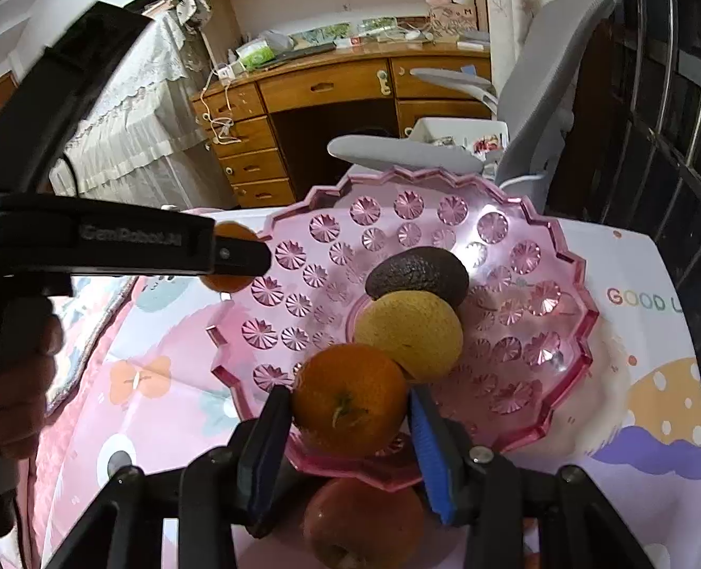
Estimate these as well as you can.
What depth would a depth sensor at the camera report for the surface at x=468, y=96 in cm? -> About 88.4 centimeters
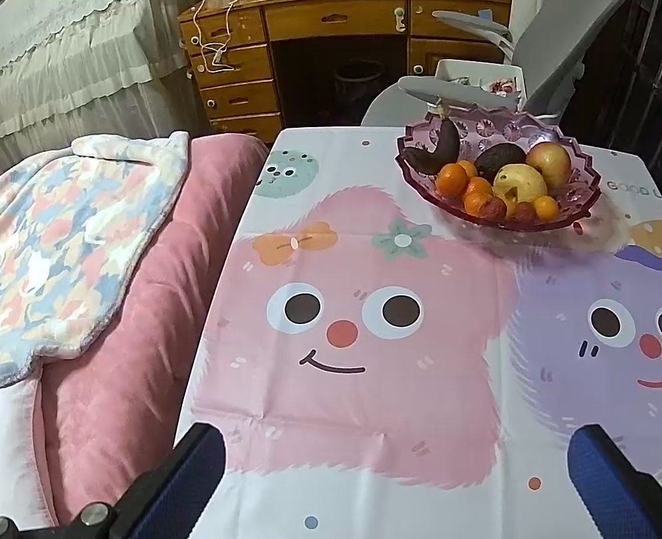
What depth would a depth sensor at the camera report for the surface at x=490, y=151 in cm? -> About 53.0 centimeters
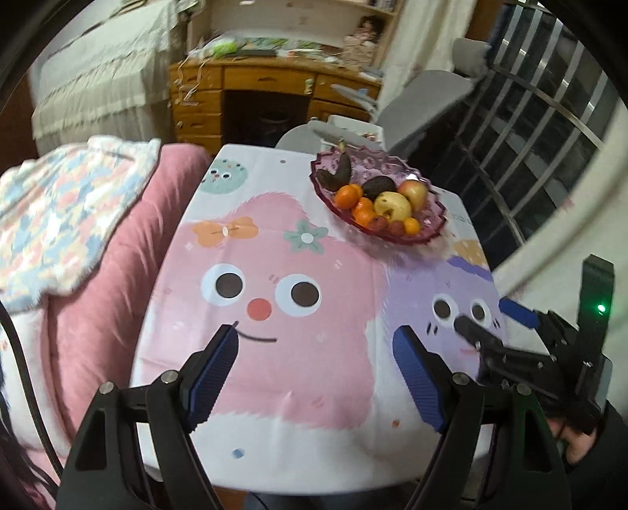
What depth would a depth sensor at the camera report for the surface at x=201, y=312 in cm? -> About 30.9 centimeters
